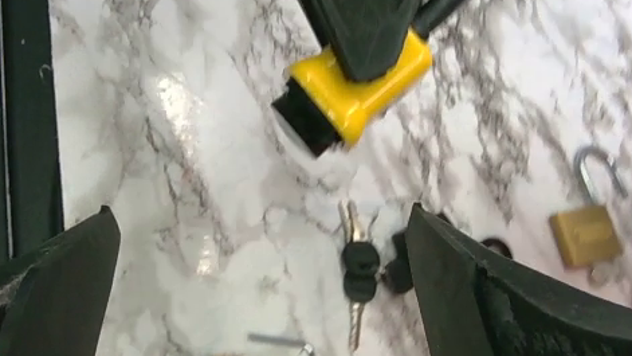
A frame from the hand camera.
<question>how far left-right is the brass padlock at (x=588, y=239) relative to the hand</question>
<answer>Something like 29.2 cm to the right.</answer>
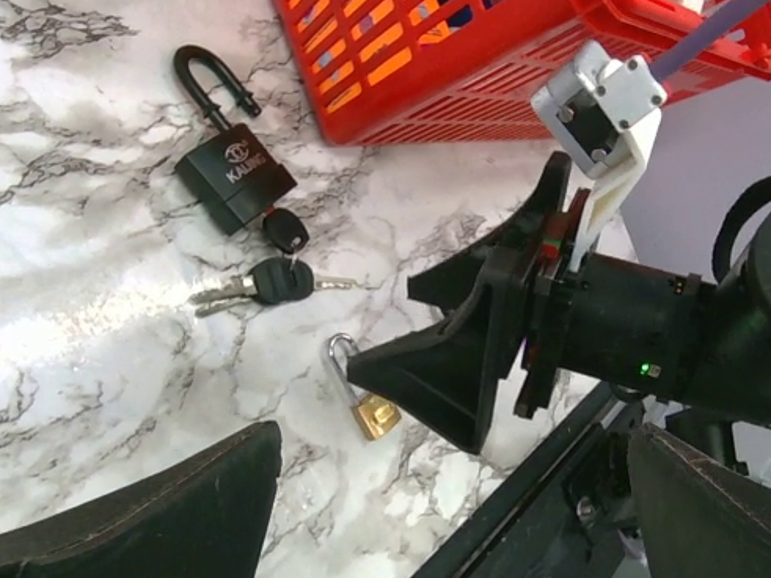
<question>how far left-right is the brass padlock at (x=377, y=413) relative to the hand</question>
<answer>Something like 6.1 cm to the left.</answer>
